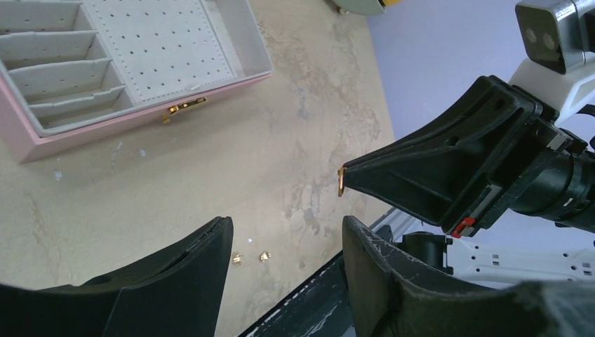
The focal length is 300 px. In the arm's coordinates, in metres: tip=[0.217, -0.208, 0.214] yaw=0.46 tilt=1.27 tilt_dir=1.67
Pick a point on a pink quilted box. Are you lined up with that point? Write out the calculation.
Pink quilted box: pixel (112, 63)
Where the gripper would land if it went straight down: (128, 237)
Error right in the picture ≈ -0.058 m
Error up in the picture ≈ 0.117 m
Picture right, in the arm's axes = (cos(yaw), sin(yaw)) = (cos(0.46), sin(0.46)) = (0.896, 0.444)
Picture up, in the arm's axes = (-sin(yaw), cos(yaw)) = (-0.444, 0.896)
Move = error right * picture right + error up * picture up = -0.058 * (0.896, 0.444) + 0.117 * (-0.444, 0.896) = (-0.104, 0.079) m
Target = tip + move = (0.217, -0.208) + (-0.104, 0.079) = (0.113, -0.129) m
Distance to move = sqrt((-0.104)^2 + 0.079^2) = 0.131 m
Lined up (within 0.02 m)? 0.131 >= 0.02, so no
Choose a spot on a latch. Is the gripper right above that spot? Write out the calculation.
Latch: pixel (174, 110)
Where the gripper would land if it went straight down: (128, 237)
Error right in the picture ≈ -0.006 m (measured in the arm's xy plane; from this camera angle, the point appears right of the landing spot)
Error up in the picture ≈ 0.101 m
Picture right, in the arm's axes = (cos(yaw), sin(yaw)) = (cos(0.46), sin(0.46)) = (0.896, 0.444)
Picture up, in the arm's axes = (-sin(yaw), cos(yaw)) = (-0.444, 0.896)
Move = error right * picture right + error up * picture up = -0.006 * (0.896, 0.444) + 0.101 * (-0.444, 0.896) = (-0.050, 0.088) m
Target = tip + move = (0.217, -0.208) + (-0.050, 0.088) = (0.167, -0.120) m
Distance to move = sqrt((-0.050)^2 + 0.088^2) = 0.101 m
Lined up (within 0.02 m)? 0.101 >= 0.02, so no
